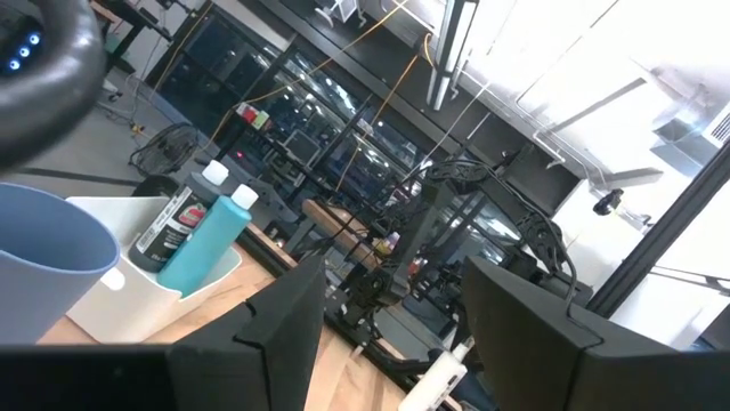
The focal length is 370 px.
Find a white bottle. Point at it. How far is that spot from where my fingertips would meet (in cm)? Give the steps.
Where the fingertips would meet: at (401, 273), depth ≈ 11.0 cm
White bottle: at (431, 389), depth ≈ 62.7 cm
Ahead = object depth − fingertip depth = 62.7 − 11.0 = 51.7 cm
Right of the fingertips ≈ 10.0 cm
Down from the fingertips ≈ 28.8 cm
Total distance = √(ahead² + right² + down²) = √(51.7² + 10.0² + 28.8²) = 60.0 cm
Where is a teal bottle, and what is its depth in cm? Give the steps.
Location: (201, 251)
Opposite edges: (195, 228), (225, 252)
Span in the image = √((225 − 195)² + (252 − 228)²) = 38 px
True span ≈ 4.8 cm
Distance from the camera = focal length × true span ÷ span in the image = 370 × 4.8 ÷ 38 = 46.7 cm
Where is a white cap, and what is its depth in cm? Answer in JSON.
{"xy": [217, 171], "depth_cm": 47.5}
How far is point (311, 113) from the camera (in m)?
4.526
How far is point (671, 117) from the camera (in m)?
2.525
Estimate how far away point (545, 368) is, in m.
0.068
